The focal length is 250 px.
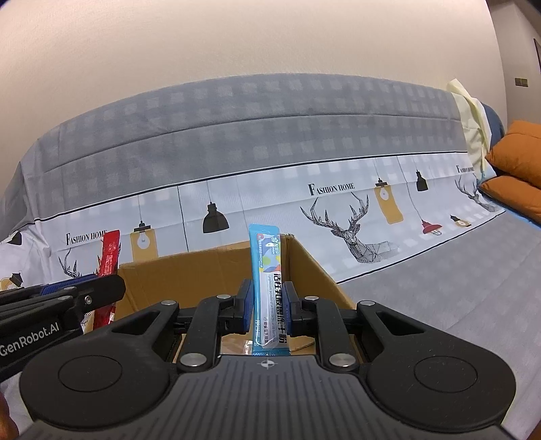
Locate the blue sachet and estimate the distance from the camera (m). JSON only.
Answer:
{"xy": [267, 271], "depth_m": 0.154}

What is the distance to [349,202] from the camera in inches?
24.26

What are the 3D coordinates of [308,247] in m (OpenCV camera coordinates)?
(0.088, 0.045, 0.562)

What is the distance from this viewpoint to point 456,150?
0.743m

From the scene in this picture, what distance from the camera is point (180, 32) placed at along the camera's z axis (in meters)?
0.581

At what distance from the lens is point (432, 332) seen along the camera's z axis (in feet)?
0.199

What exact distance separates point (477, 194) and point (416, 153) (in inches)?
14.30

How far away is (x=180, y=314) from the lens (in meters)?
0.088

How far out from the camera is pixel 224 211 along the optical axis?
556mm

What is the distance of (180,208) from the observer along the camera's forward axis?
541 mm

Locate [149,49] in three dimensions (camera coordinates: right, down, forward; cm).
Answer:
(-37.1, -55.1, 57.5)

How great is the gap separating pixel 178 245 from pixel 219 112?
0.327 m

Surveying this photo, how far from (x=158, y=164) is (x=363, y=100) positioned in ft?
1.924

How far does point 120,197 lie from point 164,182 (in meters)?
0.116

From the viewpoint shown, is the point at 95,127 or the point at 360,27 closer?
the point at 95,127

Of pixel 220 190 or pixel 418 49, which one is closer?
pixel 220 190

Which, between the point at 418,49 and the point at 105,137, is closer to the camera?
the point at 105,137

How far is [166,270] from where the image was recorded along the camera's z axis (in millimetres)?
357
